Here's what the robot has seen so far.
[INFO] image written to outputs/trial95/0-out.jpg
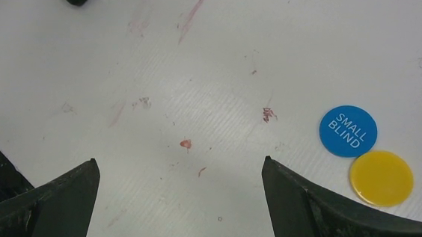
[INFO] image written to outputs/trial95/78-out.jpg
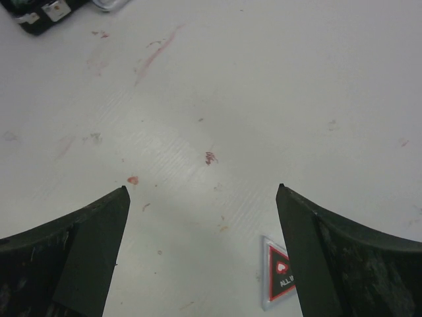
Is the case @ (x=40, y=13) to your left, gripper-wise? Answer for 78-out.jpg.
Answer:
yep
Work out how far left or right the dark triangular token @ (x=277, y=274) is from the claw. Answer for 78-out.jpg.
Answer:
right 7.1 centimeters
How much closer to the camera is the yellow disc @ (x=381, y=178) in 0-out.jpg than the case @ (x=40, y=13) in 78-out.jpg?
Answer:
7.1 centimeters
